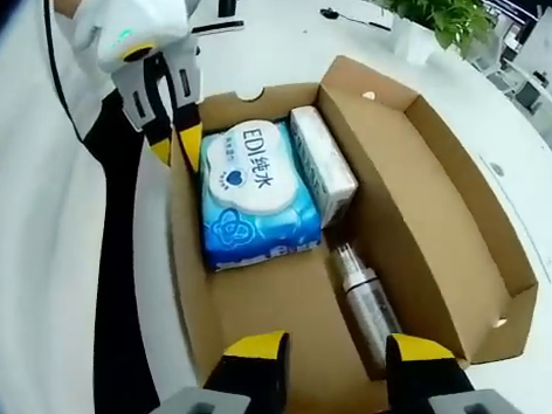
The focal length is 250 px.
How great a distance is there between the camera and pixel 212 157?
22.6cm

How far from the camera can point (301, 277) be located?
22.4 cm

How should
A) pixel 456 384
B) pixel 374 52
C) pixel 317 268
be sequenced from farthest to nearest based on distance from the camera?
pixel 374 52, pixel 317 268, pixel 456 384

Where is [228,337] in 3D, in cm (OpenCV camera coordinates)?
(-4.6, 11.1, 19.3)

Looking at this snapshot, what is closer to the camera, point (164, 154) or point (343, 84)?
point (164, 154)

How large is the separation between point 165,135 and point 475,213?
343 millimetres

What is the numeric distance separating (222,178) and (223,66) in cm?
36.0

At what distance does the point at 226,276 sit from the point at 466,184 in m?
0.29

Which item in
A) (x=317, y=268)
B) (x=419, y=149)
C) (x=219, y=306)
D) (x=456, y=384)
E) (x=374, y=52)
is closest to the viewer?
(x=456, y=384)

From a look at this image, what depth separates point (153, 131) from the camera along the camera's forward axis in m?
0.21

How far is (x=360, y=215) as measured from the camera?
0.692 ft

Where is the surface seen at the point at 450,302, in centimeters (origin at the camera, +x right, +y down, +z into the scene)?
(11.4, 6.3, 12.6)

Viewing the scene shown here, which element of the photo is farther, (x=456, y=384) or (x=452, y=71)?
(x=452, y=71)

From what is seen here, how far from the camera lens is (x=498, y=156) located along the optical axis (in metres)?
0.36

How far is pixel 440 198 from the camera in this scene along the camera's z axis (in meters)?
0.20

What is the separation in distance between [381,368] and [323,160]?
0.19m

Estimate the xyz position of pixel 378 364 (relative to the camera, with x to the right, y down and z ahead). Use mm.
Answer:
(82, 134, 167)

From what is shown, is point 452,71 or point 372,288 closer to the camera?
point 372,288

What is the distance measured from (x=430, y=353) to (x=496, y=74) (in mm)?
2741

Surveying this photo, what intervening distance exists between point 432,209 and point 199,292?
20.1 centimetres

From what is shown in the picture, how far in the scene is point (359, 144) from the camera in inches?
7.71

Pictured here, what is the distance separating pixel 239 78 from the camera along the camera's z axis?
0.41 meters

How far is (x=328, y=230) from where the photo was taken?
0.825 ft
